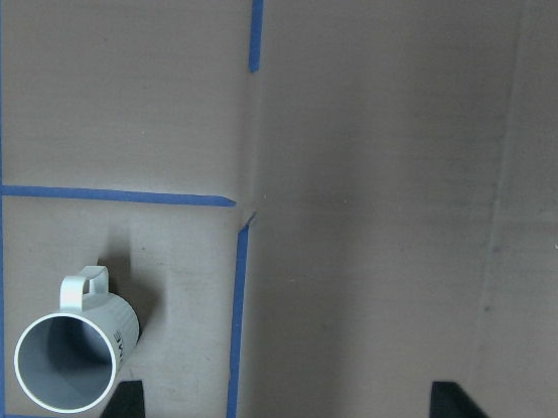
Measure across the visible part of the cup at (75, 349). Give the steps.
True span ≈ 11.5 cm
Edges: (35, 402), (116, 296)
Span in pixels = sqrt((116 - 35)^2 + (402 - 296)^2) = 133 px
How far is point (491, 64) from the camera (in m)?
0.44
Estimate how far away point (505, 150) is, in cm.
44.8
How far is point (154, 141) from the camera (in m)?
0.45
